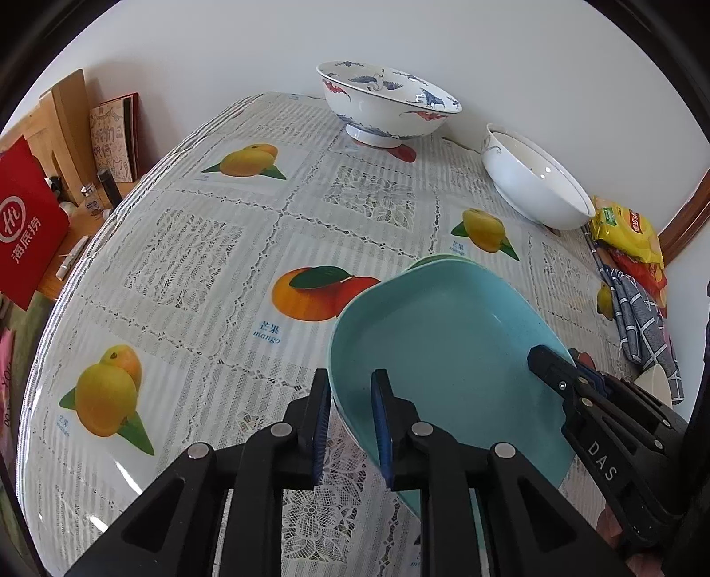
Q1. From the spot at pixel (191,402), how far is the spot at pixel (283,368) in centimeters?
A1. 6.0 centimeters

Q2. From the spot at pixel (496,131), how far is the spot at pixel (334,175) in centimeters?
A2. 27.3 centimeters

Q3. From the spot at pixel (457,302), how far is the spot at pixel (353,314) in centimeters?
A3. 7.6 centimeters

